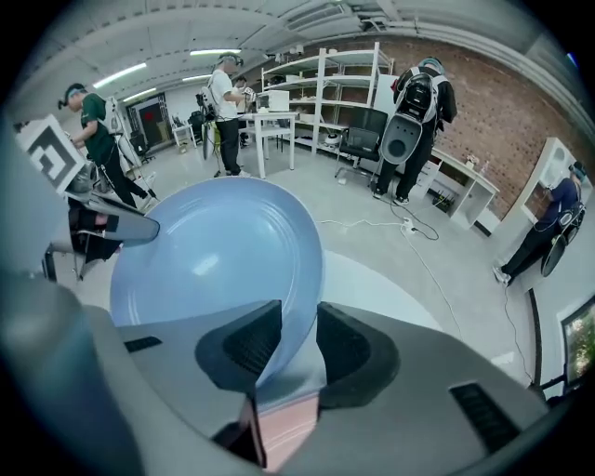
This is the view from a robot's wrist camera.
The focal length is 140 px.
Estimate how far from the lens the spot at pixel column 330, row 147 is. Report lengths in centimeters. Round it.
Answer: 233 cm.
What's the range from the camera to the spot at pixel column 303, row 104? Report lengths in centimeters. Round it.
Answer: Somewhere near 246 cm.
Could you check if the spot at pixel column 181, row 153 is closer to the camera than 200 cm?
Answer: No.
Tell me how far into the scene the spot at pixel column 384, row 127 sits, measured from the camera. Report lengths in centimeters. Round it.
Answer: Looks like 141 cm.
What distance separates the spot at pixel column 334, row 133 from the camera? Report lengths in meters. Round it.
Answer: Roughly 2.34 m from the viewpoint.
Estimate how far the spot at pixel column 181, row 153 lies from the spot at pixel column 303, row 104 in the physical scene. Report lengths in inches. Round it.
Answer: Just about 141 in.
